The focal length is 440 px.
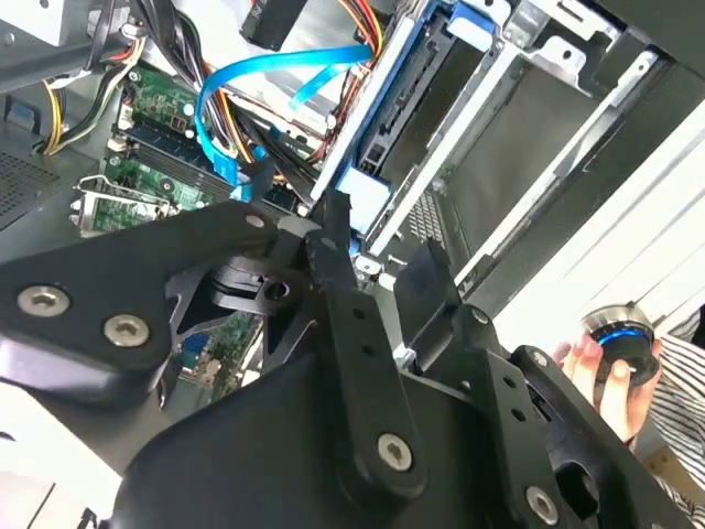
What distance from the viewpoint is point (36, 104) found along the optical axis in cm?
33.2

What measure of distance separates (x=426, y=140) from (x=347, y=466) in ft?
0.509

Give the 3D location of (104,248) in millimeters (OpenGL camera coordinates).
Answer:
(-44, 2, -78)

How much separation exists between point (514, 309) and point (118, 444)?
1.379 ft

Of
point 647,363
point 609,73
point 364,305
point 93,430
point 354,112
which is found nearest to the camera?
point 93,430

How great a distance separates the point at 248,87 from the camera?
328mm

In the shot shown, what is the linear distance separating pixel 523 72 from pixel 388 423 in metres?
0.305

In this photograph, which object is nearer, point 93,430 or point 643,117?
point 93,430

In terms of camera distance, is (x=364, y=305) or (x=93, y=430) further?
(x=364, y=305)

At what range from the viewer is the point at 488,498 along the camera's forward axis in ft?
0.226

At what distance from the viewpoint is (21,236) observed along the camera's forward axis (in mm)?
288

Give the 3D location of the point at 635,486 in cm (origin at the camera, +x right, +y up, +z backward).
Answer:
(5.5, -4.3, -8.4)

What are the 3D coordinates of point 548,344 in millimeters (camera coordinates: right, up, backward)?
(207, -86, -455)

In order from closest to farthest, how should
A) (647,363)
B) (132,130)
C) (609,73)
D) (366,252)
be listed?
(609,73)
(366,252)
(132,130)
(647,363)

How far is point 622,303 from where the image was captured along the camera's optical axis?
420 mm

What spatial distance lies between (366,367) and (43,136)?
384 mm

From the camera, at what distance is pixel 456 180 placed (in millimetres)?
337

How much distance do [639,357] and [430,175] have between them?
0.323m

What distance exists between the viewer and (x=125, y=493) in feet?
0.168

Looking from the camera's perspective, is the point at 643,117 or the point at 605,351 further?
the point at 605,351

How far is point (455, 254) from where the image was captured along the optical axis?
27.2 cm

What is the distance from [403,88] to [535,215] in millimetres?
77

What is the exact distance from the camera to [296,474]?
0.198 feet
